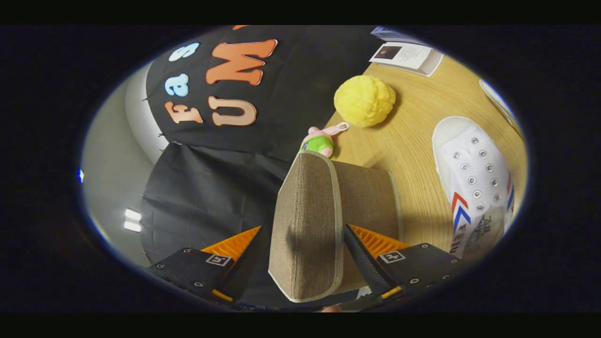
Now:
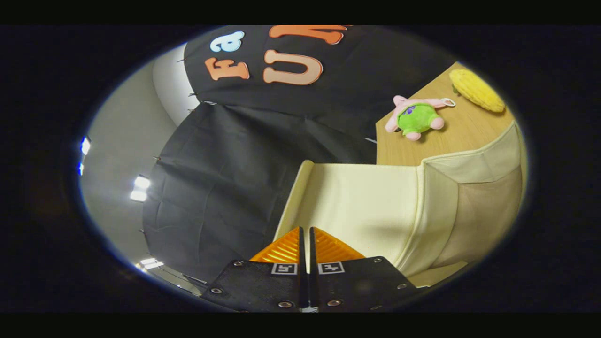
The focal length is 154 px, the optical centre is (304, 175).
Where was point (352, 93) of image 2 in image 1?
[286, 127]
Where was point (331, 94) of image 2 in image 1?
[270, 130]
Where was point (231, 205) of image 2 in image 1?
[207, 230]
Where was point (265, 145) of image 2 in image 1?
[226, 179]
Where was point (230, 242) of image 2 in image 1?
hidden
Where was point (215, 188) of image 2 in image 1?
[193, 217]
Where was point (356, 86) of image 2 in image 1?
[288, 120]
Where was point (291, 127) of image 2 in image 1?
[245, 161]
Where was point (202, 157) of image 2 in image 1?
[179, 193]
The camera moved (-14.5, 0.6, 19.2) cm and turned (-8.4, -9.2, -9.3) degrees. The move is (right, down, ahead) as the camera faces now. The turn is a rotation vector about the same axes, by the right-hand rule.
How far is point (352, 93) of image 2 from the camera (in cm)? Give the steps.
In image 1: (286, 127)
Lens distortion: too large to triangulate
Depth by eye ≈ 64.2 cm
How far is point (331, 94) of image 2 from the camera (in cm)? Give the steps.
In image 1: (270, 130)
Lens distortion: too large to triangulate
Depth by eye ≈ 68.7 cm
